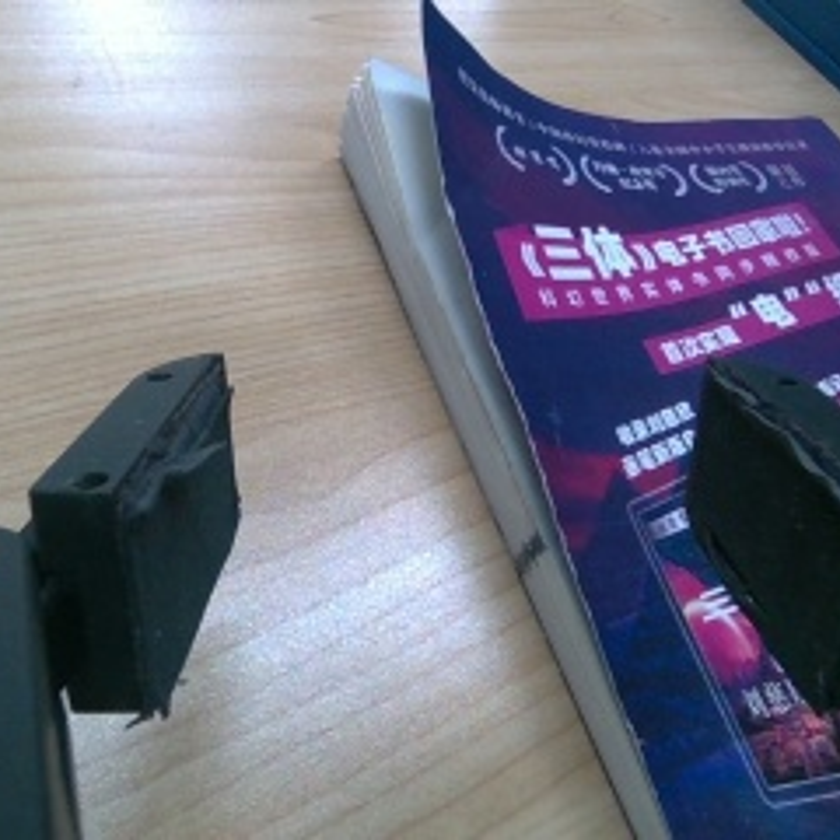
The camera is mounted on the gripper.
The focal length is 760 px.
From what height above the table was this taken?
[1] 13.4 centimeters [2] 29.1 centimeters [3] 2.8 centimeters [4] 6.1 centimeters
1
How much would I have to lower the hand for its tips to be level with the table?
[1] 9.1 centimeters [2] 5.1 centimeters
2
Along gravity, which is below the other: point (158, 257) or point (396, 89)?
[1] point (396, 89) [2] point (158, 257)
2
